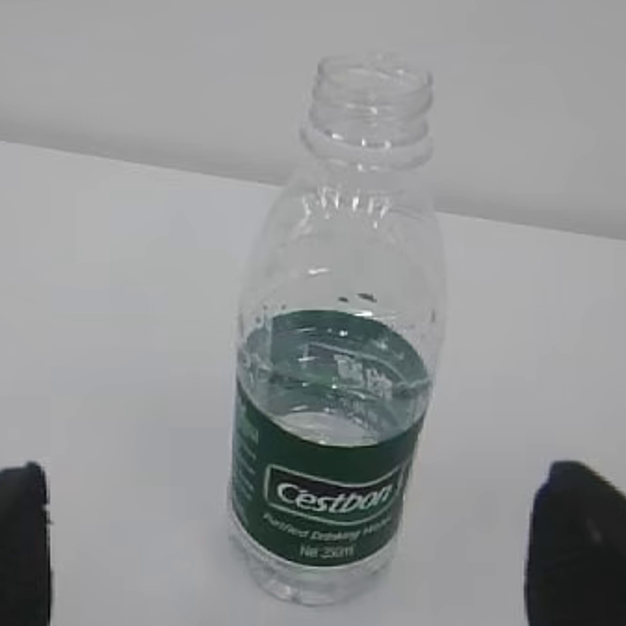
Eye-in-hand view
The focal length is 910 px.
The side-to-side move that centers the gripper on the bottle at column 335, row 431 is 1.6 cm to the right.
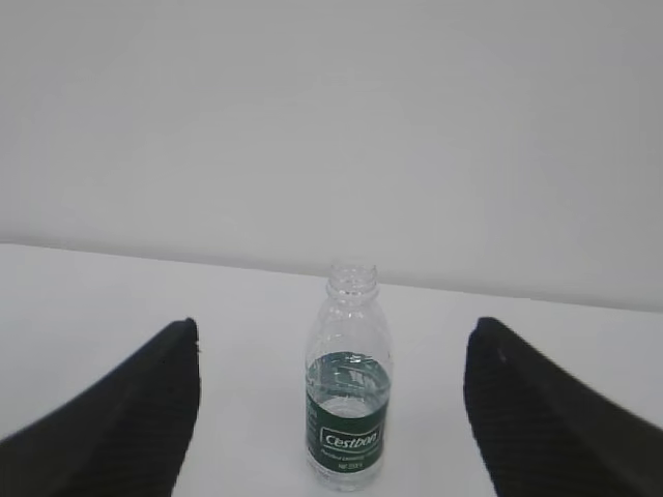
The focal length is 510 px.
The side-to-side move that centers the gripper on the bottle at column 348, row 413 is 1.5 cm to the right.
